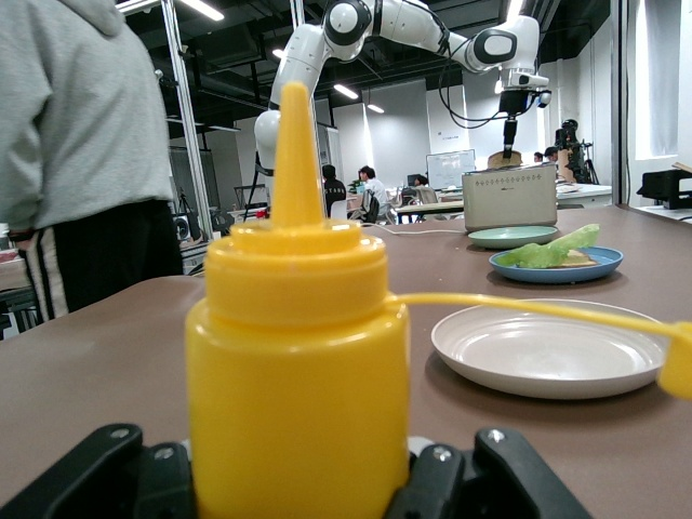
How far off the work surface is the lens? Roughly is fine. 0.17 meters
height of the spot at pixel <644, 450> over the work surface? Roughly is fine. 0.00 meters
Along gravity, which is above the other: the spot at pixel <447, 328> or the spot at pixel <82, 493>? the spot at pixel <82, 493>
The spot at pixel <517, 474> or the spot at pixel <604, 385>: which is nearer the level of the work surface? the spot at pixel <604, 385>
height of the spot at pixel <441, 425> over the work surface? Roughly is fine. 0.00 meters
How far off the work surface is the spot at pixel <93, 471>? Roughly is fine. 0.12 meters
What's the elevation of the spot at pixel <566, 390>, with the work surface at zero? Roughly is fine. 0.02 meters
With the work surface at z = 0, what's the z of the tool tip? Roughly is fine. 0.09 meters
